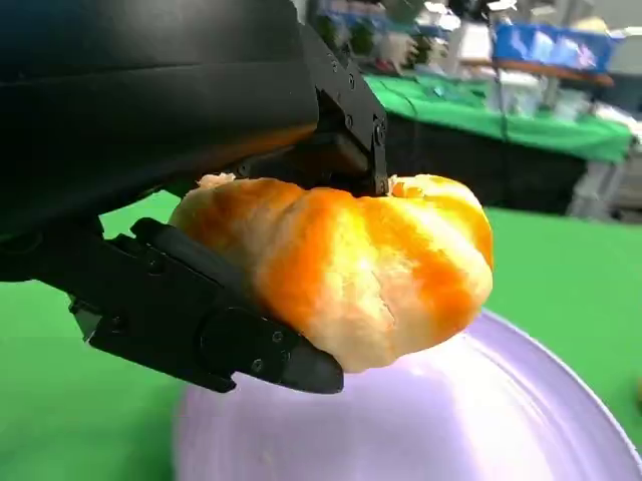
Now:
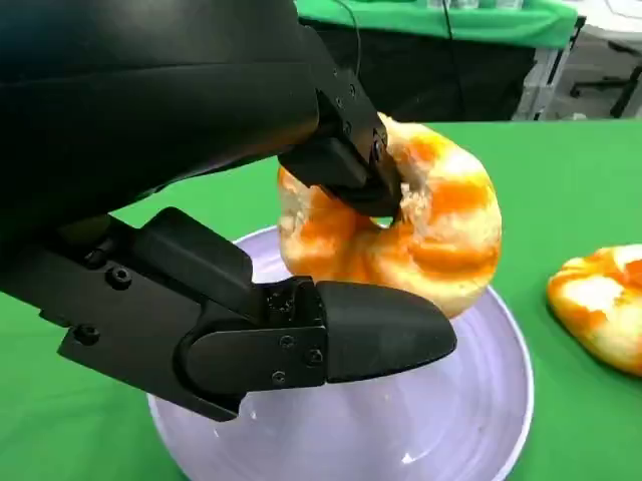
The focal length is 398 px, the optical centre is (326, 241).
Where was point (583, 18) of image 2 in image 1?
[636, 137]
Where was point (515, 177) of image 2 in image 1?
[581, 269]
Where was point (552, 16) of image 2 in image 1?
[606, 132]
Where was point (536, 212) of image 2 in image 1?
[609, 306]
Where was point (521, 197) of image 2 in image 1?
[590, 289]
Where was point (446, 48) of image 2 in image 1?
[498, 147]
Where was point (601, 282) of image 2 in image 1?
out of view
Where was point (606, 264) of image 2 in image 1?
out of view
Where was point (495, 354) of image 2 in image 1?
[587, 448]
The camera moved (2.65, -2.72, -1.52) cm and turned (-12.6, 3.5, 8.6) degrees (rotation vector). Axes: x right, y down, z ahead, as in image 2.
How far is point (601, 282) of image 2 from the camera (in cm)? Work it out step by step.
Same point in image 1: out of view, so can't triangulate
Depth by eye ≈ 24.1 cm
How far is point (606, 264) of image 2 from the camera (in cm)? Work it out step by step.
Same point in image 1: out of view, so can't triangulate
Depth by eye ≈ 26.7 cm
